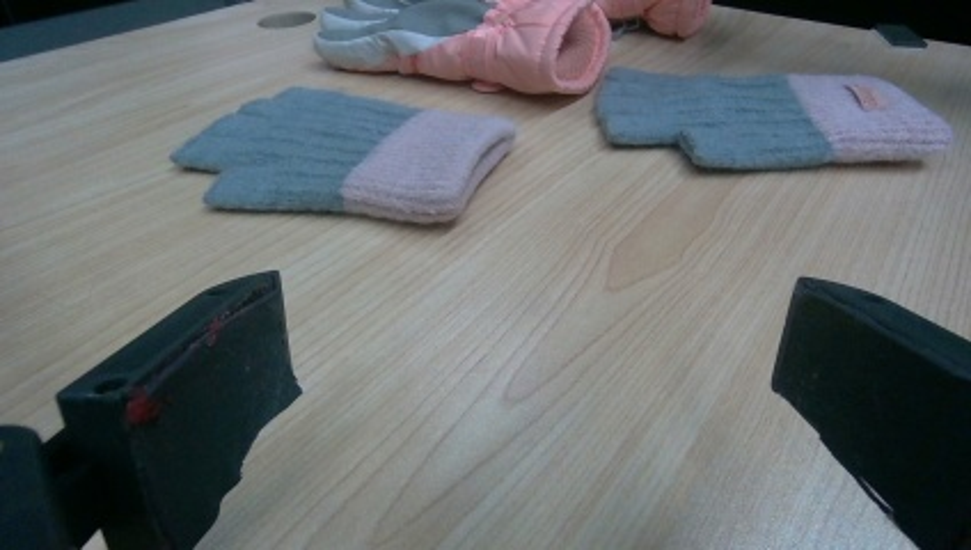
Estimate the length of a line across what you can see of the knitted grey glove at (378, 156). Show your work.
Actual size ≈ 15.6 cm
Opposite edges: (187, 143), (495, 164)
Apparent size = √((495 - 187)² + (164 - 143)²) = 309 px
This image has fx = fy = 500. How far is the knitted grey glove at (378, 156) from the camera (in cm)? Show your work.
Depth = focal length · actual size / apparent size = 500 · 15.6 / 309 = 25.2 cm
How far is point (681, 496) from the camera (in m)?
0.123
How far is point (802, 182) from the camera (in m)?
0.226
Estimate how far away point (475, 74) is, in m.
0.296
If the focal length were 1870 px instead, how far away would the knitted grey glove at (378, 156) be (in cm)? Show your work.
Depth = focal length · actual size / apparent size = 1870 · 15.6 / 309 = 94.4 cm
